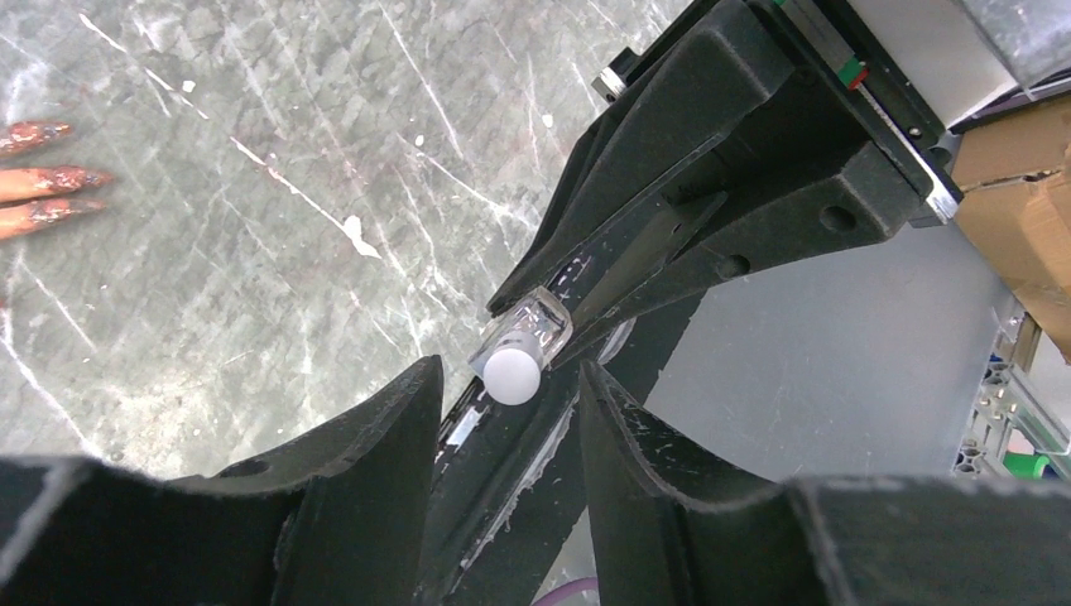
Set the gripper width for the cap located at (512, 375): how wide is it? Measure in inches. 0.6
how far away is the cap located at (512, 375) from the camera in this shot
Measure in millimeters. 144
